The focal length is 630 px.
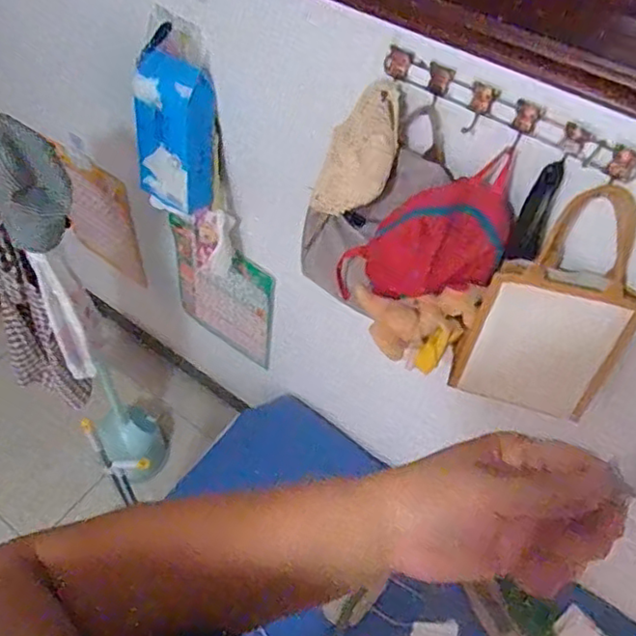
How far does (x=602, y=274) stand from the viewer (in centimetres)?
112.5

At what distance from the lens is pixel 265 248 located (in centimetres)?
186.8

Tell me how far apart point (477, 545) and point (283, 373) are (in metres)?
1.86

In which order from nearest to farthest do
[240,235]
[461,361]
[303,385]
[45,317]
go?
[461,361] < [45,317] < [240,235] < [303,385]

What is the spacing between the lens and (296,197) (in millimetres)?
1830

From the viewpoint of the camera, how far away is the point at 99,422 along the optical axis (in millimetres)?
2317

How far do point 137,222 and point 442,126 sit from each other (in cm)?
134.7

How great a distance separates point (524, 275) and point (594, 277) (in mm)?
109

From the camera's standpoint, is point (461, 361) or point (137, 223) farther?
point (137, 223)

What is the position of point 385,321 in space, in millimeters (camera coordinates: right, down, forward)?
(127, 8, 1248)

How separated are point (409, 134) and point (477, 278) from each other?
0.28m

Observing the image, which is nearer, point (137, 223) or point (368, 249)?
point (368, 249)

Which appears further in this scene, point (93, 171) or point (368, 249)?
point (93, 171)

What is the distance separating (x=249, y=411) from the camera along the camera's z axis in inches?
88.49

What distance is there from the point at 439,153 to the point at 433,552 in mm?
918

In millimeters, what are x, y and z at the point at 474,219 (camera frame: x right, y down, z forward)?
(269, -171, 1153)

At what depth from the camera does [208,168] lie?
156.4 cm

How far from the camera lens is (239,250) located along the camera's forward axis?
185.8 cm

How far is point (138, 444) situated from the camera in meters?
2.41

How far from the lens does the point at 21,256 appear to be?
4.650 ft

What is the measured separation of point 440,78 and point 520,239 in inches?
11.85

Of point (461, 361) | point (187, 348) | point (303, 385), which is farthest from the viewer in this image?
point (187, 348)

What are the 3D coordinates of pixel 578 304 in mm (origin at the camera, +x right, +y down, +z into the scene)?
(459, -23, 1193)
